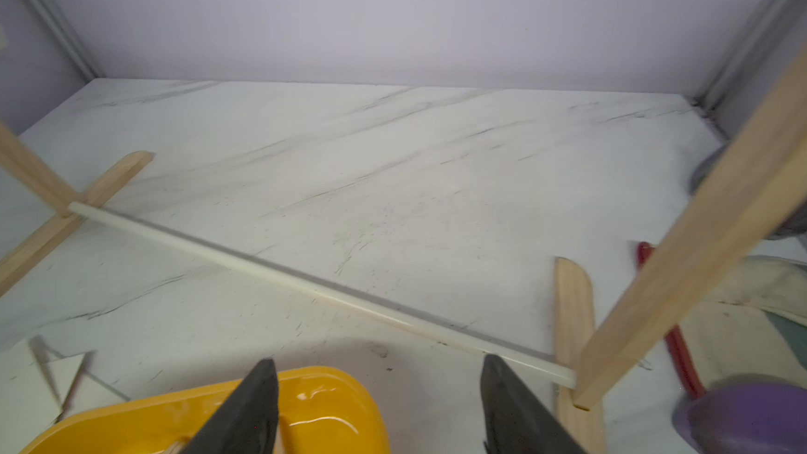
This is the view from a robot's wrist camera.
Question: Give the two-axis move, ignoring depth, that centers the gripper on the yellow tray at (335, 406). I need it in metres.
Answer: Left 0.031 m, down 0.151 m

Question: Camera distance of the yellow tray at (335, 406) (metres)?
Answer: 0.236 m

